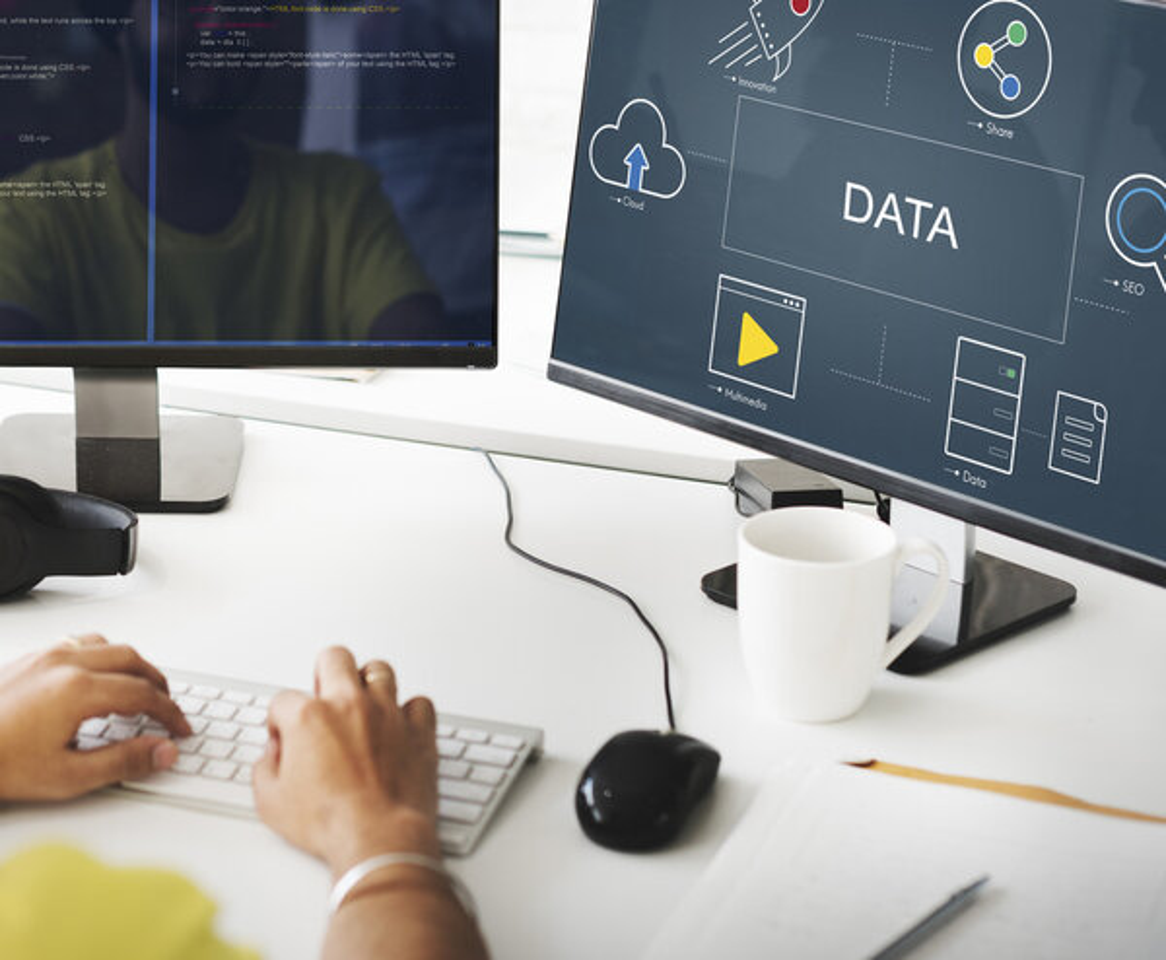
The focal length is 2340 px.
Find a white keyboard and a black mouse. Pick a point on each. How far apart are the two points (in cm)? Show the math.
White keyboard: at (243, 745), depth ≈ 126.5 cm
Black mouse: at (644, 788), depth ≈ 120.1 cm
Gap across the image ≈ 21.5 cm
Depth gap = 126.5 − 120.1 = 6.4 cm
Distance = √(gap across the image² + depth gap²) = √(21.5² + 6.4²) = 22.4 cm
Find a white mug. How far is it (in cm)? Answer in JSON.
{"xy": [823, 607], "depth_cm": 129.6}
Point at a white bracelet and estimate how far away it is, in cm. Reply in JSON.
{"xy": [399, 861], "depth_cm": 114.1}
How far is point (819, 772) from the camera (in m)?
1.25
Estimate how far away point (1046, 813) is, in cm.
122.4
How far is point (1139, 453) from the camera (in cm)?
130.0
